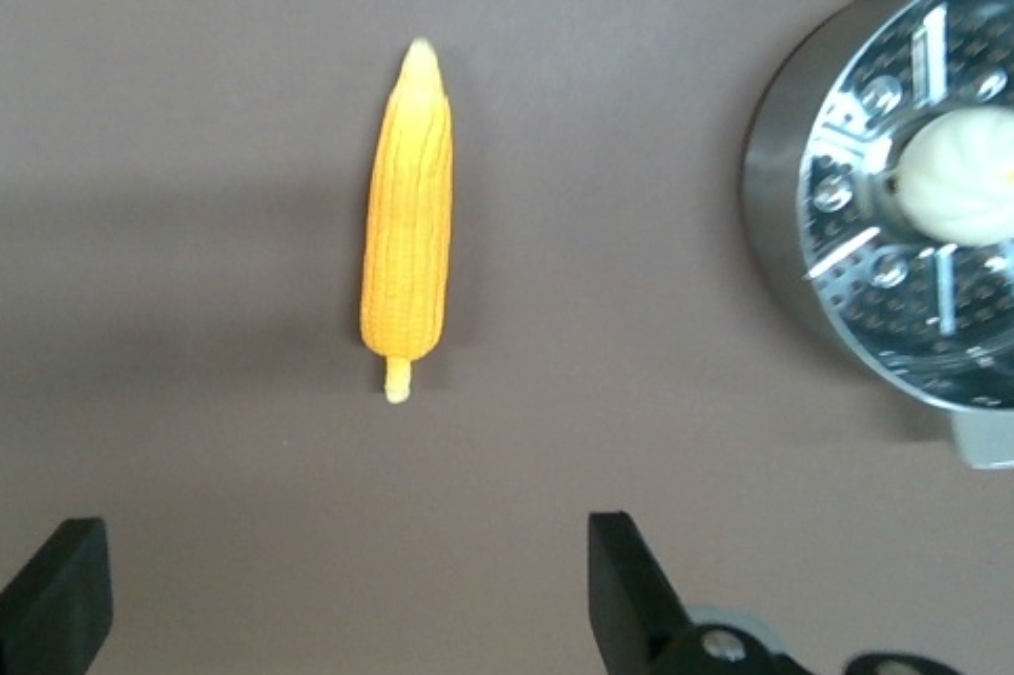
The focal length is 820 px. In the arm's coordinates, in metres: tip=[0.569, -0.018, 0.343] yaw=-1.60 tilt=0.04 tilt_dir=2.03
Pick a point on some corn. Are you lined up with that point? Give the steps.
Corn: pixel (411, 173)
Where the gripper would land: (400, 268)
Gap right in the picture ≈ 0.006 m
Gap up in the picture ≈ 0.052 m
Picture right, in the arm's axes = (cos(yaw), sin(yaw)) = (cos(-1.60), sin(-1.60)) = (-0.029, -1.000)
Picture up, in the arm's axes = (-sin(yaw), cos(yaw)) = (1.000, -0.029)
Move = gap right · picture right + gap up · picture up = 0.006 · (-0.029, -1.000) + 0.052 · (1.000, -0.029) = (0.052, -0.008) m
New position = tip + move = (0.569, -0.018) + (0.052, -0.008) = (0.621, -0.026) m
Length of the move = √(0.052² + (-0.008)²) = 0.053 m
Lined up (within 0.02 m)? 0.053 ≥ 0.02, so no
